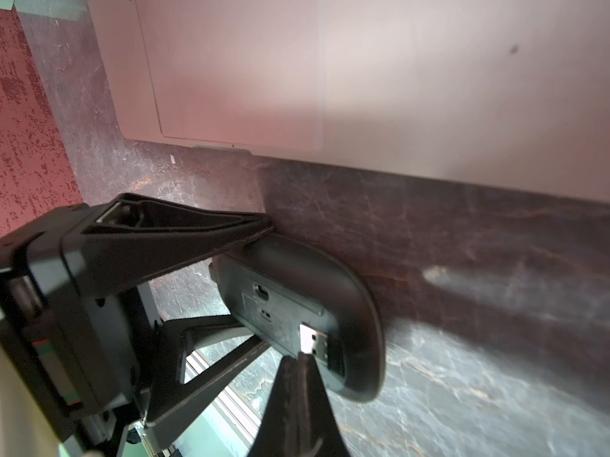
Of the two, the receiver at (313,341) and point (296,433), which is closest to the camera?
Point (296,433).
Of the two, the upturned mouse at (353,309) and point (219,165), which is closest to the camera?
The upturned mouse at (353,309).
Of the two, point (473,419) and point (492,161), which is closest to the camera?
Point (492,161).
Of the two, point (117,158) and point (265,167), which is closest to the camera?
Point (265,167).
distance from camera to point (439,106)? (in cm) Round it.
Approx. 7 cm.
Measure point (439,106) to the upturned mouse at (353,309), straight line. (in cm) Round it.
Approx. 6 cm.
